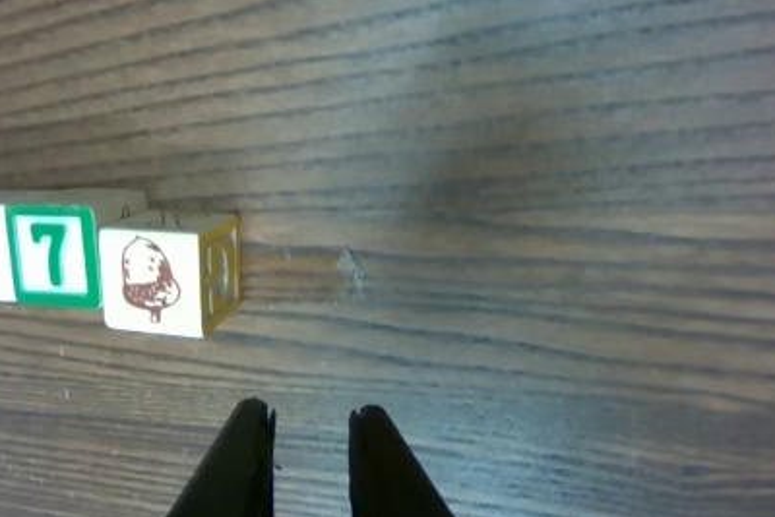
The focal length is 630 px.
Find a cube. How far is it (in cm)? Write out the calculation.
Location: (171, 254)
Endpoints: (101, 274), (241, 274)
Apparent size = 241 - 101 = 140 px
Real size ≈ 4.0 cm
Distance = focal length × real size / apparent size = 630 × 4.0 / 140 = 18.0 cm
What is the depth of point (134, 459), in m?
0.22
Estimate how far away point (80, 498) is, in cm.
22.9
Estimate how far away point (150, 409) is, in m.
0.21
